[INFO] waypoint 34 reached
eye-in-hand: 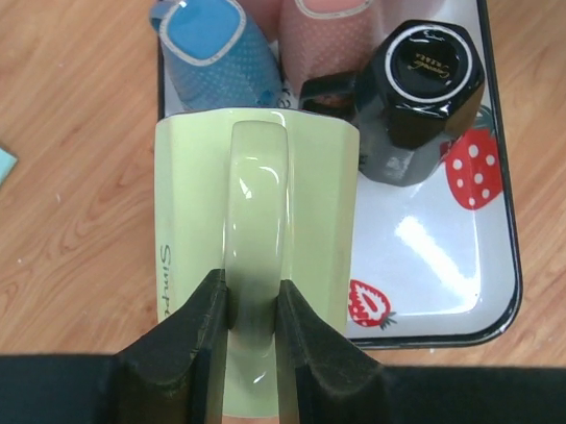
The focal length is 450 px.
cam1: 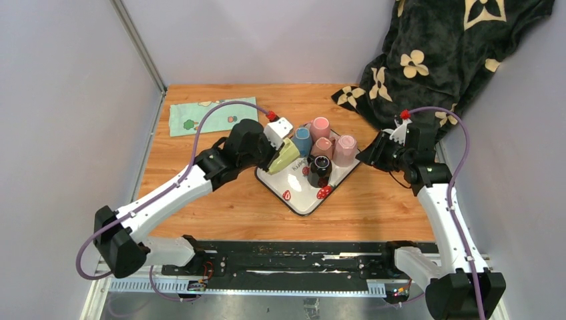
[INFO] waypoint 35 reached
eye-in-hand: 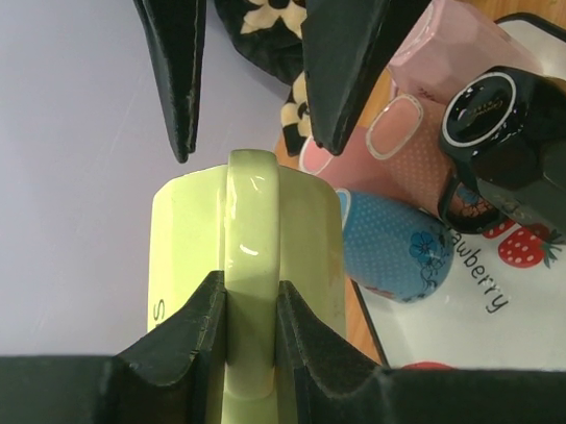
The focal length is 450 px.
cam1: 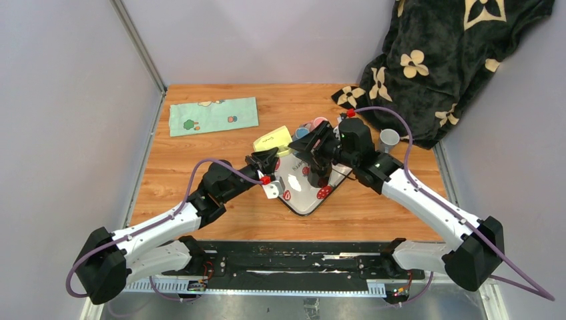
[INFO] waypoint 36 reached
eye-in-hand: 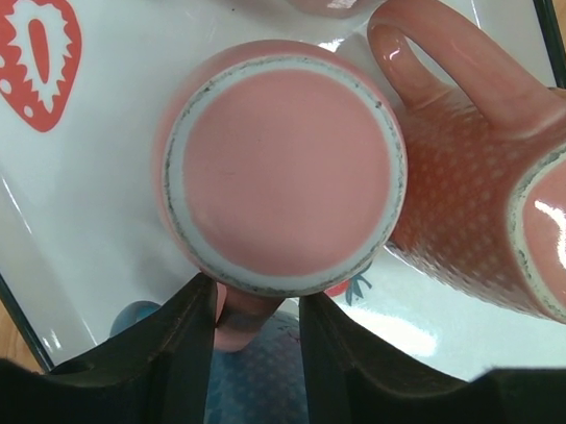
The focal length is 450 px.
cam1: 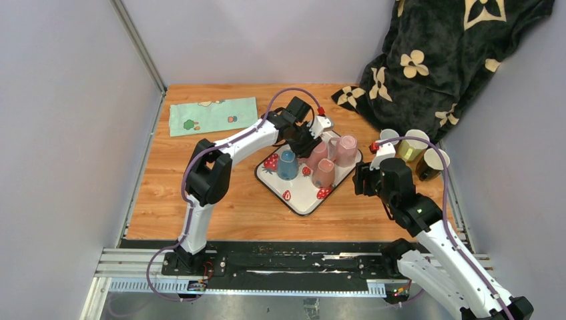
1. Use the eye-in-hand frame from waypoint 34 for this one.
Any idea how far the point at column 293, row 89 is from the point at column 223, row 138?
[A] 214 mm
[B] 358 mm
A
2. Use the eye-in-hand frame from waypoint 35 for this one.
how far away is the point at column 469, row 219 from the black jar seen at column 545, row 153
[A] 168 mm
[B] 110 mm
B
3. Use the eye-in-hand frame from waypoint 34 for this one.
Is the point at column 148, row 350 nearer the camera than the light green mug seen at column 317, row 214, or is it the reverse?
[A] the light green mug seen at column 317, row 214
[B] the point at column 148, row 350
B
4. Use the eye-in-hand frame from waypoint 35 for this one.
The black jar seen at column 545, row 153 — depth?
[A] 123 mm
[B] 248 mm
B
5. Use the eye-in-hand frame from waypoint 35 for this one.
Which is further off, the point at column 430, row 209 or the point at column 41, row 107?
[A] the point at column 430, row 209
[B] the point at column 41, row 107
B
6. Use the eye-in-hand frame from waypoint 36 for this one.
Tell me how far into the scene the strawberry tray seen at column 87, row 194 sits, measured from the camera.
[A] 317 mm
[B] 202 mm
B
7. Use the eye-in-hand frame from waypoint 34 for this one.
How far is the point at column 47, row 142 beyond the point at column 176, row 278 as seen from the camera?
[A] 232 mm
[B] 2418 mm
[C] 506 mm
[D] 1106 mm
A
